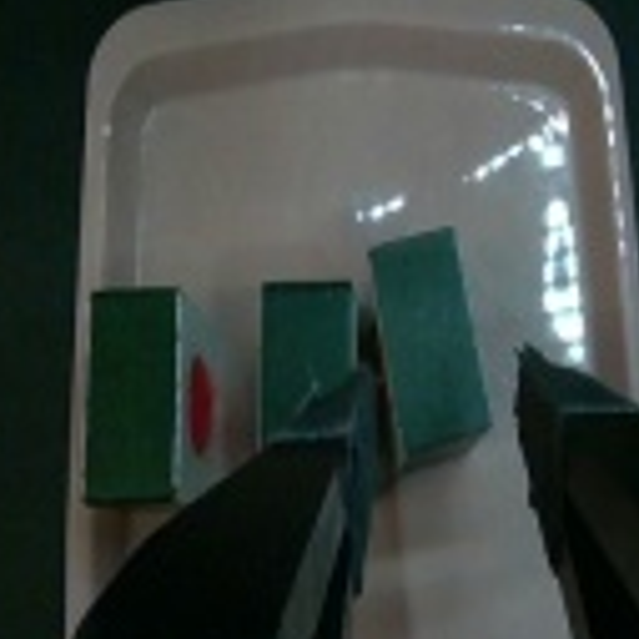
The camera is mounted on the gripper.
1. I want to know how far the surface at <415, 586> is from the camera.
about 19.8 centimeters
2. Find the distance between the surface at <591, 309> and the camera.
about 20.4 centimeters
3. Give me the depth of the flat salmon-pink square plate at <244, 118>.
about 22.2 centimeters
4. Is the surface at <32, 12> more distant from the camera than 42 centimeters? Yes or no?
no
